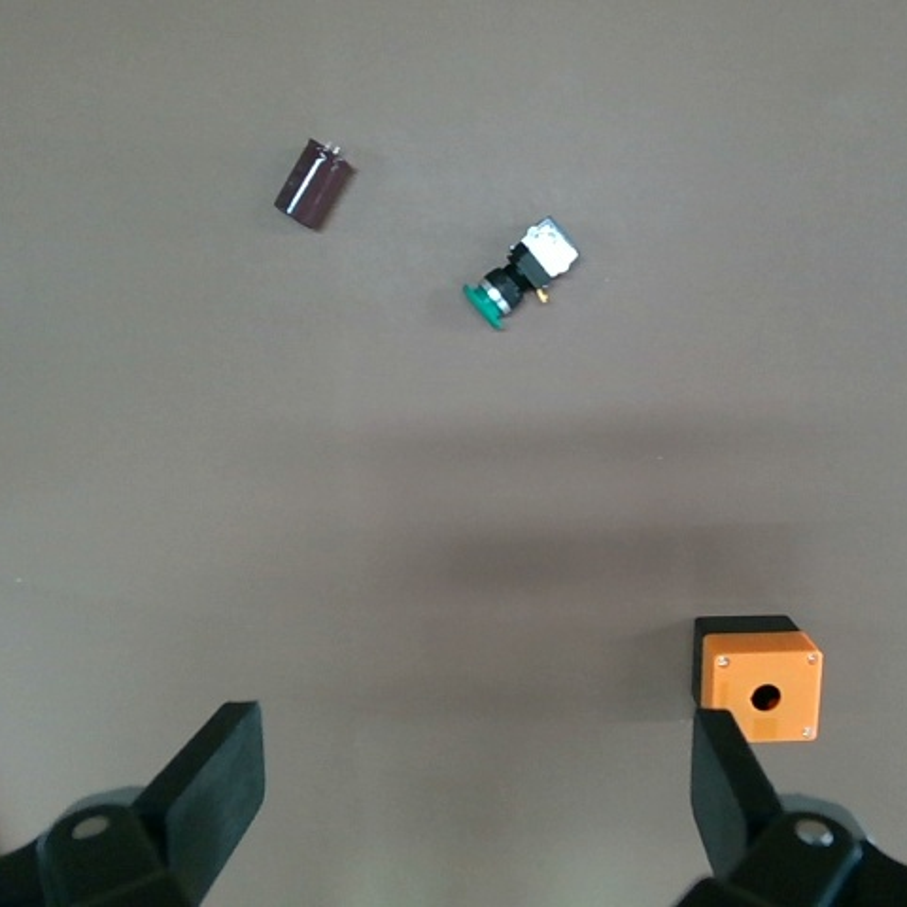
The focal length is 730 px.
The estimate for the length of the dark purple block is 58 mm.
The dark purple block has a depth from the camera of 480 mm.
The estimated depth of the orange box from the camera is 517 mm.
